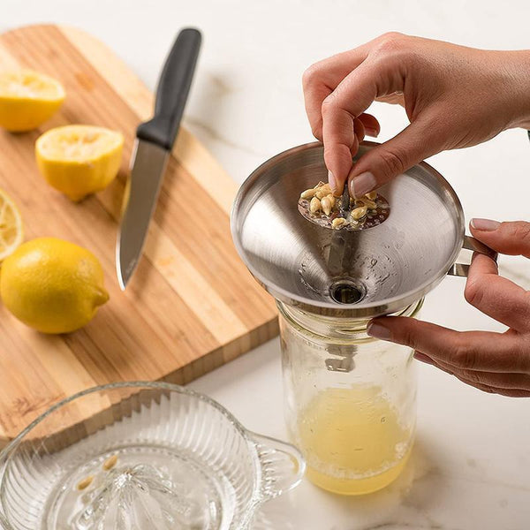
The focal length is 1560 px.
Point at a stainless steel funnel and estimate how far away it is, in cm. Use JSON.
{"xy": [362, 253], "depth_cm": 86.9}
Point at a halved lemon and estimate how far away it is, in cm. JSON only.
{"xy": [79, 158], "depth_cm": 108.1}
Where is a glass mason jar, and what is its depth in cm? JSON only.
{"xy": [348, 399], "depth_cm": 90.5}
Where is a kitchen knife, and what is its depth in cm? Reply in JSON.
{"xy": [155, 152], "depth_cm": 111.2}
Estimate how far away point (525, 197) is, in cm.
110.2
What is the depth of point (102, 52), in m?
1.21
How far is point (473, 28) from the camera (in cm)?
125.0
